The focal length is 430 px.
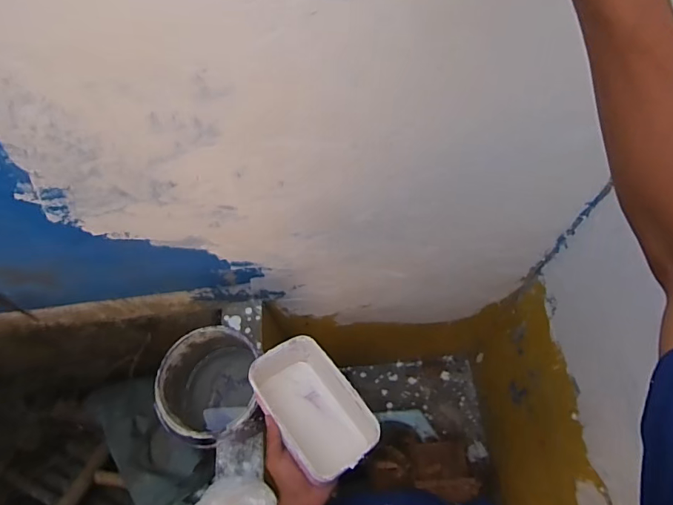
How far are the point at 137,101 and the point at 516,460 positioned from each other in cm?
132.8

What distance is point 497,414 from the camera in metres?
1.37

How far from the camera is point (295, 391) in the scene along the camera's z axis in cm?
65.1

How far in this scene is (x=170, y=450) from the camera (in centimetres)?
116.2

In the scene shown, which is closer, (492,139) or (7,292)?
(492,139)

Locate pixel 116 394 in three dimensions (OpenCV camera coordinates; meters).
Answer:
(-0.620, 0.401, 1.212)

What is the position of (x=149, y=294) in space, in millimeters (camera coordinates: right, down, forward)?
(-403, 92, 929)

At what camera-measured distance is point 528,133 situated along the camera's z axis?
0.63 m

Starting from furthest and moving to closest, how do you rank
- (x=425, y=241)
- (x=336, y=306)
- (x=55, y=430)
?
(x=55, y=430), (x=336, y=306), (x=425, y=241)

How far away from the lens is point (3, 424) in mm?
1229

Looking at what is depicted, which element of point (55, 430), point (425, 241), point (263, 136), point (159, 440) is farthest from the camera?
point (55, 430)

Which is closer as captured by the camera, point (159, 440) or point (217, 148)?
point (217, 148)

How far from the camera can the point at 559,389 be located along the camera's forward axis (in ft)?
3.04

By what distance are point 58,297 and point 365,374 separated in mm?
1115

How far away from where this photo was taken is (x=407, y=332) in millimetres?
1651

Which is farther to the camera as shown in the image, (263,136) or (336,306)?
(336,306)

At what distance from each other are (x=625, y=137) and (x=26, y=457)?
1777mm

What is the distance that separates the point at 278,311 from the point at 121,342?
517mm

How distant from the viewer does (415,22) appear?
1.362ft

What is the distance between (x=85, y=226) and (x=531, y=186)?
0.73m

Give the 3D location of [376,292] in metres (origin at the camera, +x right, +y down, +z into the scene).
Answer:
(0.095, 0.095, 1.011)

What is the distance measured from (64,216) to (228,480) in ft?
1.77

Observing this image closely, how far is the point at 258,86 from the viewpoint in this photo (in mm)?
460
